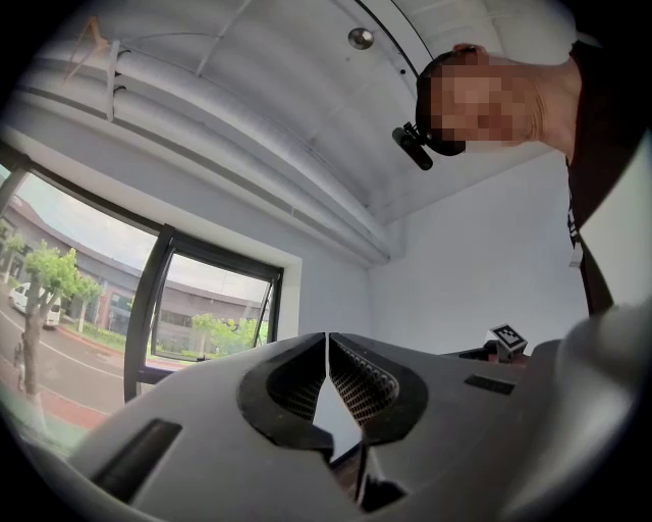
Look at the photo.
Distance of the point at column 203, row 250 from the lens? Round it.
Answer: approximately 87 cm
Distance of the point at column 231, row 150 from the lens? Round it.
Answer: approximately 59 cm
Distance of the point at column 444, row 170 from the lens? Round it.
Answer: approximately 160 cm
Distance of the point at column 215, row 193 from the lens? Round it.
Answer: approximately 78 cm
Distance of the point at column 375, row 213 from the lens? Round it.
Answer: approximately 223 cm
